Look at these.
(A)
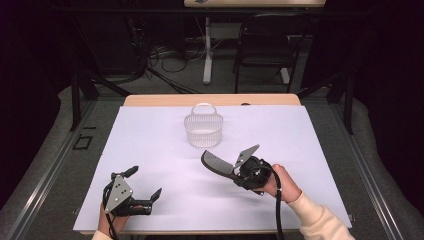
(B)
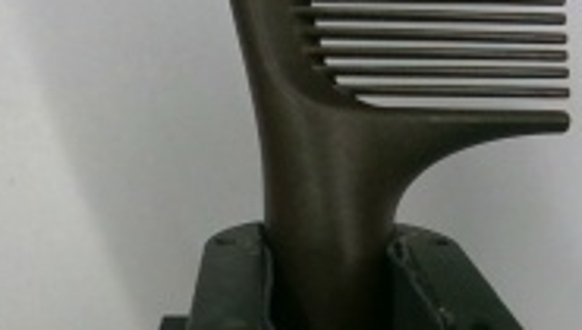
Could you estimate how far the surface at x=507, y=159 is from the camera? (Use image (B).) 17.3 centimeters
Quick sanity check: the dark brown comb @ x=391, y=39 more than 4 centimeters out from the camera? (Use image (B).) Yes
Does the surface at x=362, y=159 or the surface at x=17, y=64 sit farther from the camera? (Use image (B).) The surface at x=17, y=64
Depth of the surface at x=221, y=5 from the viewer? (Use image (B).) 18.2 centimeters
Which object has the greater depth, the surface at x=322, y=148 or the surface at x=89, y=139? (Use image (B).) The surface at x=89, y=139
